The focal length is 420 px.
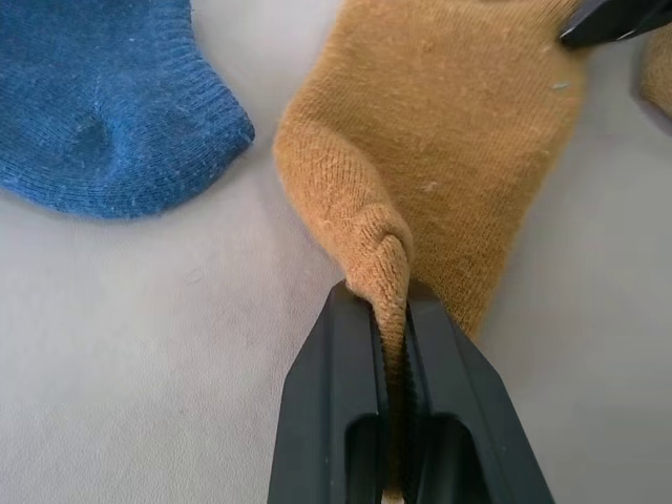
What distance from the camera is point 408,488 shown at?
68mm

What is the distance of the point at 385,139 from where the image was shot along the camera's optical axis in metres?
0.111

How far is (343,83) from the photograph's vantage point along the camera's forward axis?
11.6 cm

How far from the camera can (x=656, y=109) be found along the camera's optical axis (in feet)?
0.434

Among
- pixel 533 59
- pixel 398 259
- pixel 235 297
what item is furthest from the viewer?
pixel 533 59

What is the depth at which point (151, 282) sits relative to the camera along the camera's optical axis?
10.5 centimetres

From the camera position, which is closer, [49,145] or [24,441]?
[24,441]

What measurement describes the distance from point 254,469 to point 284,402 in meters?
0.036

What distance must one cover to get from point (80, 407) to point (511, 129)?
13.0cm

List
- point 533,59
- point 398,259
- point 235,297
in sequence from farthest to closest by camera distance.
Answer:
point 533,59 → point 235,297 → point 398,259

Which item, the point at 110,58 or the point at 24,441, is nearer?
the point at 24,441

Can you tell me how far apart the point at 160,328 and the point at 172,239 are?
2.4 centimetres

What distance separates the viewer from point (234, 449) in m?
0.089

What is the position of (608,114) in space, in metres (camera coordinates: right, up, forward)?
(0.088, 0.044, 0.131)

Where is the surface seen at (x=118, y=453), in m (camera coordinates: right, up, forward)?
(-0.047, -0.043, 0.088)

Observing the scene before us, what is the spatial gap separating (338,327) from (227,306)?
42 millimetres

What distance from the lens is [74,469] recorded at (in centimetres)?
8.7

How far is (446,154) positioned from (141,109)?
0.284ft

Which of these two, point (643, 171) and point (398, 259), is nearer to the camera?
point (398, 259)

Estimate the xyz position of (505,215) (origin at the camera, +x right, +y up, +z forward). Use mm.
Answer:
(44, 10, 106)

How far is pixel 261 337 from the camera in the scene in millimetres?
98

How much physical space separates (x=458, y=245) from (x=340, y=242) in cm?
3.1

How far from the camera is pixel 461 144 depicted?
0.372 feet
